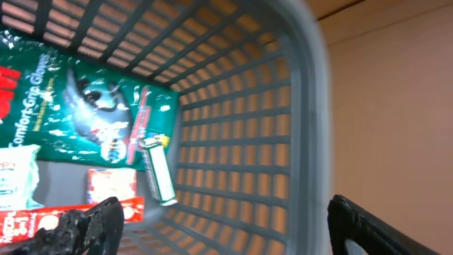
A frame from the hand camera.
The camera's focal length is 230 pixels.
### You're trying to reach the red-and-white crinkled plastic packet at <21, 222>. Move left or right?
Easy: left.

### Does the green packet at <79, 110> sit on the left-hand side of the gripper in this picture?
yes

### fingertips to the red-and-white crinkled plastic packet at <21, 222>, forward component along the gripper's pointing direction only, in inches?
3.7 in ahead.

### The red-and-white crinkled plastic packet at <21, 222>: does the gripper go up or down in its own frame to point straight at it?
Go down.

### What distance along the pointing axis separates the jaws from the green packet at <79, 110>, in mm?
Estimated 200 mm.

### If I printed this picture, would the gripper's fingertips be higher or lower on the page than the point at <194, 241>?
The gripper's fingertips are higher in the picture.

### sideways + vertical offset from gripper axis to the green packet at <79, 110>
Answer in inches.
The gripper should go 7.4 in to the left and 1.4 in down.

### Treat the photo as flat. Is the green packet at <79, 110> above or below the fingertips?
The green packet at <79, 110> appears above the fingertips in the photo.

